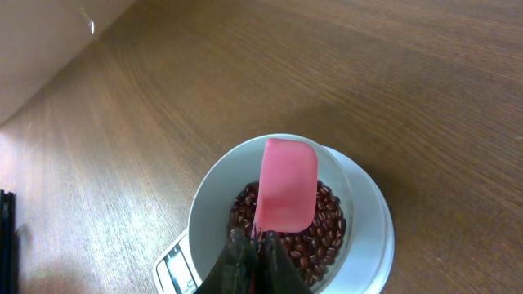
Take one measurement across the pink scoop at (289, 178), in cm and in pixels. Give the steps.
Actual span ≈ 3.5 cm
Endpoints: (282, 231), (294, 141)
Span in pixels = √((294 - 282)² + (231 - 141)²) = 91 px
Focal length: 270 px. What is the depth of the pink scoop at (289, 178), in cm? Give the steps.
Depth = focal length × actual span / span in pixels = 270 × 3.5 / 91 = 10.4 cm
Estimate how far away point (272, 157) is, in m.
0.103
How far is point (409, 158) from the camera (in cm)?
23.8
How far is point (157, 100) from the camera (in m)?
0.460
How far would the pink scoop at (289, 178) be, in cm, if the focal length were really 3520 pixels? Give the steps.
Depth = focal length × actual span / span in pixels = 3520 × 3.5 / 91 = 135.4 cm
